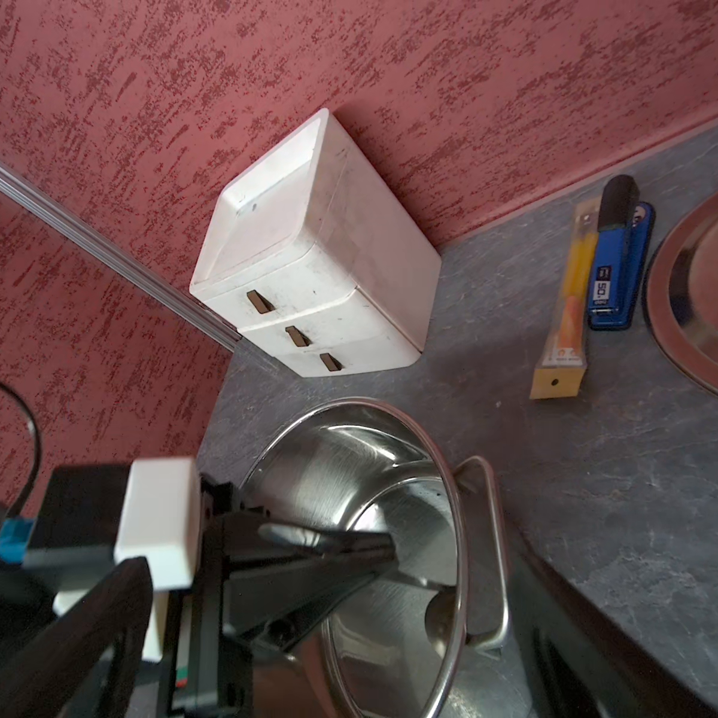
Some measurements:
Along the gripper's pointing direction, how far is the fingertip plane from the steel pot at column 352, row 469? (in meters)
0.297 meters
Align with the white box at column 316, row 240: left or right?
left
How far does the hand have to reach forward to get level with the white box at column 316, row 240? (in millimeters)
392 millimeters
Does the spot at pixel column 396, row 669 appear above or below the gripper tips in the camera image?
below
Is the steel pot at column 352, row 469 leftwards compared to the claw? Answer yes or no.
no
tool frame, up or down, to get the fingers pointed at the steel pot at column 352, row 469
down
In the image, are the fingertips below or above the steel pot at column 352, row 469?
below
